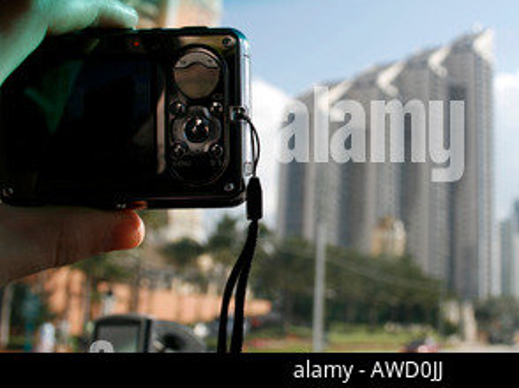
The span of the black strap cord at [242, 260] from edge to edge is 0.4 centimetres.
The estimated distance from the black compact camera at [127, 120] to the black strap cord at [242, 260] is 7.3 centimetres.
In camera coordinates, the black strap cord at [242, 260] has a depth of 39.2 centimetres.
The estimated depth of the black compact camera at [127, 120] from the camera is 41.6 centimetres.
